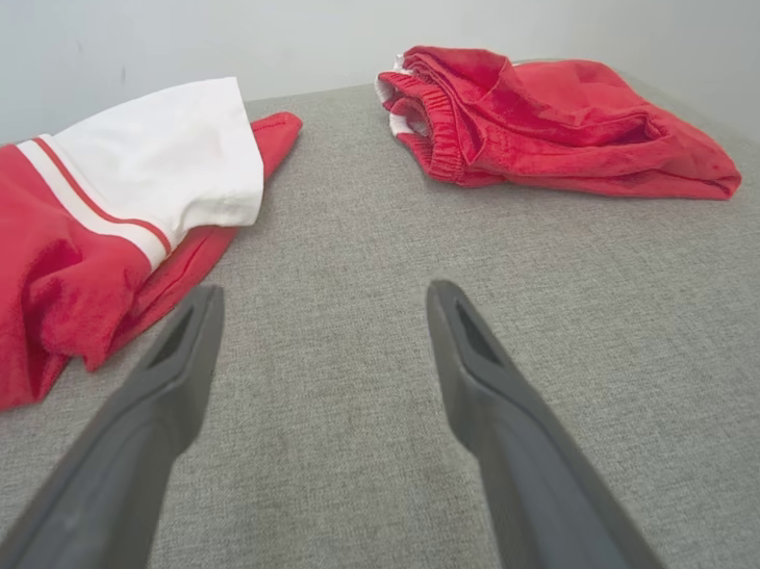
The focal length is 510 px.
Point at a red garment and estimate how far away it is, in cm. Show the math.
Pixel: (534, 124)
Endpoints: (391, 113), (701, 132)
Apparent span = sqrt((701 - 391)^2 + (132 - 113)^2) = 311 px
Real span: about 16.4 cm
Distance from the camera = focal length * real span / apparent span = 510 * 16.4 / 311 = 26.9 cm
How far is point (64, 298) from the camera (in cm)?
18.6
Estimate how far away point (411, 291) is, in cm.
21.3
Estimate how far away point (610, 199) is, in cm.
25.2
